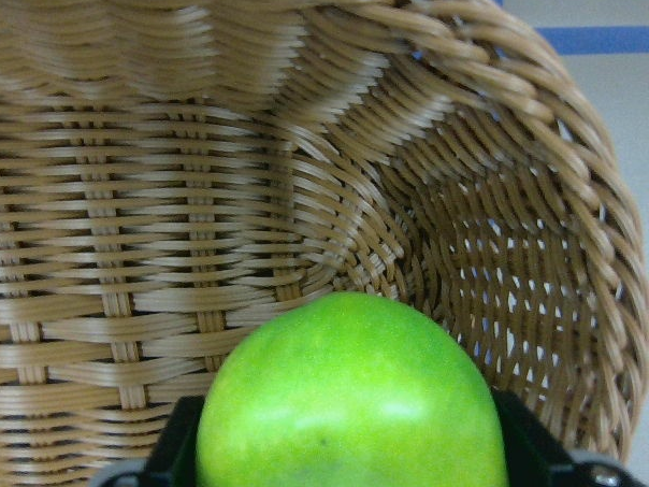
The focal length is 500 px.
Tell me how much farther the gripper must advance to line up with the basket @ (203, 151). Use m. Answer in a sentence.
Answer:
Along the gripper's pointing direction, the basket @ (203, 151) lies ahead of the fingertips by 0.018 m.
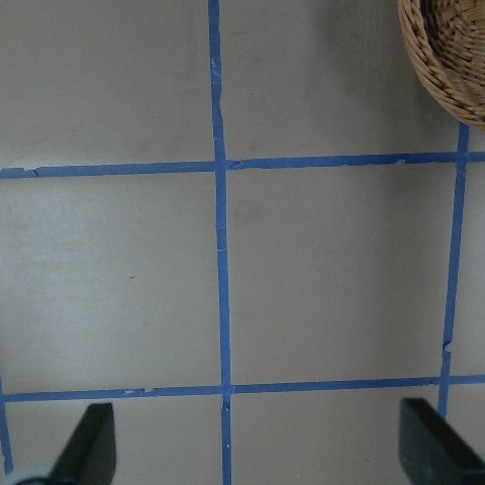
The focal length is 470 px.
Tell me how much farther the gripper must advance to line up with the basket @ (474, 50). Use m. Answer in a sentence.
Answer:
Along the gripper's pointing direction, the basket @ (474, 50) lies ahead of the fingertips by 0.288 m.
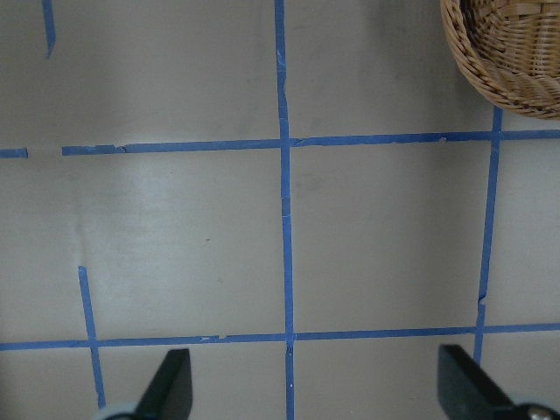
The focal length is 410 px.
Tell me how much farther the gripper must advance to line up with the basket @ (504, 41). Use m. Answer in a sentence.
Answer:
Along the gripper's pointing direction, the basket @ (504, 41) lies ahead of the fingertips by 0.284 m.
